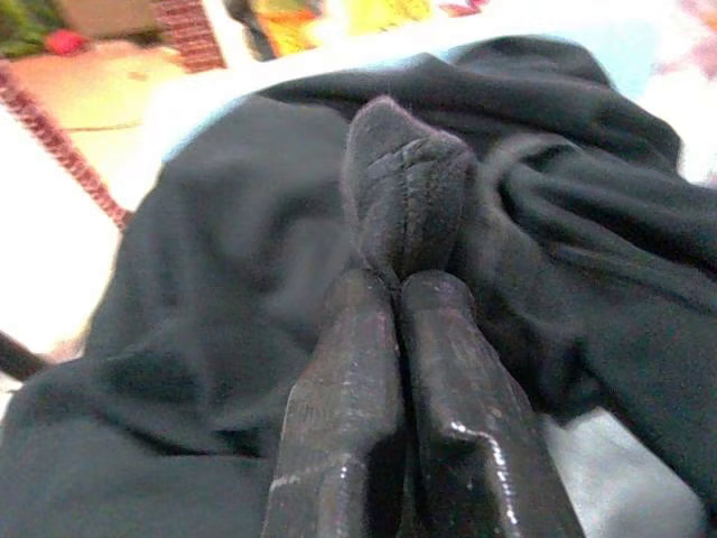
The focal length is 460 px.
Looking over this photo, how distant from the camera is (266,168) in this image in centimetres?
20.7

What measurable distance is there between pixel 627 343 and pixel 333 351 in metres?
0.10

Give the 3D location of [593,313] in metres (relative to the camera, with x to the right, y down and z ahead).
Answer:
(0.066, 0.013, 0.131)

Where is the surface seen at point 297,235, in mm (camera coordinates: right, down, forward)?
(-27, -13, 188)

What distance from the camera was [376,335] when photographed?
68 millimetres

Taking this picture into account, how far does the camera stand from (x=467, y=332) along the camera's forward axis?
2.70 inches

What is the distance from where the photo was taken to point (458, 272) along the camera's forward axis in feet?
0.36

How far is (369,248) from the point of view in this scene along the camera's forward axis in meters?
0.09

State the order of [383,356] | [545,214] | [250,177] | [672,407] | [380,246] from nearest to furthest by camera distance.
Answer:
[383,356] → [380,246] → [672,407] → [545,214] → [250,177]

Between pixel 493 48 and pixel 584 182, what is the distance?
0.477 feet

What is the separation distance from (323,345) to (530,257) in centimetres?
6.5

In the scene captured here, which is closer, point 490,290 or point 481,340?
point 481,340

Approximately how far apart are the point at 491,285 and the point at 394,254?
0.107ft

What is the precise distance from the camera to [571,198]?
15.0cm

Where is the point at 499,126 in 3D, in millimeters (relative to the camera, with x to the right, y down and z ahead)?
(62, -65, 209)

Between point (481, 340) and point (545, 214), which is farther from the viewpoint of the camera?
point (545, 214)

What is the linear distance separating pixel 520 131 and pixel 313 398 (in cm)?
18.3

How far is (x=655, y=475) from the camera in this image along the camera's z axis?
0.389 feet

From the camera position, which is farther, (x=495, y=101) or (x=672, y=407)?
(x=495, y=101)

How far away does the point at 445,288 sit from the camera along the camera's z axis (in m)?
0.08

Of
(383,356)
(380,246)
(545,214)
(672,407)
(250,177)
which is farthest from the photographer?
(250,177)

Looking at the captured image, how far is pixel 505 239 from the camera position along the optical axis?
111 millimetres

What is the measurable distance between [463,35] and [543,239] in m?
0.17
